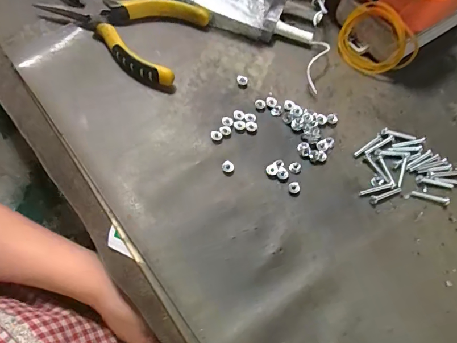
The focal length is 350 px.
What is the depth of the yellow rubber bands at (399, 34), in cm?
29.9
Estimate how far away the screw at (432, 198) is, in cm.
27.2
